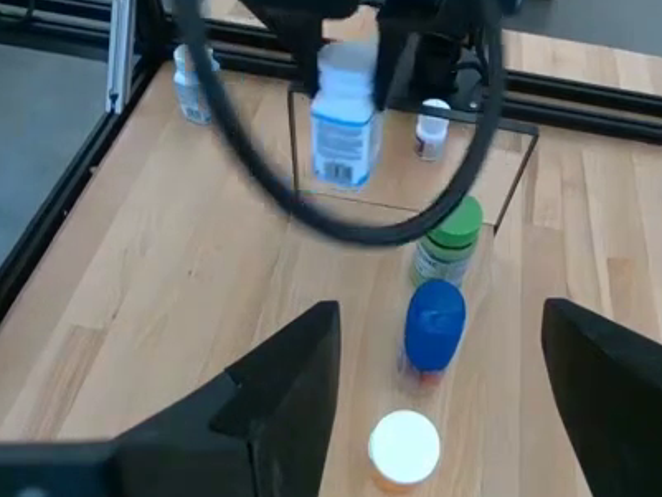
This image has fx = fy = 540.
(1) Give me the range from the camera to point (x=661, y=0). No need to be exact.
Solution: The camera is 224 cm from point (x=661, y=0).
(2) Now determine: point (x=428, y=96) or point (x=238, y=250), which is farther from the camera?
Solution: Point (x=428, y=96) is the farther one.
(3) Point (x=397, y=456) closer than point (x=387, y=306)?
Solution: Yes
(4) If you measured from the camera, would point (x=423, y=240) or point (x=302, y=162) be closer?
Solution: I'd say point (x=423, y=240).
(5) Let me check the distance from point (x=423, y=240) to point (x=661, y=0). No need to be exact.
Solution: I get 257 cm.
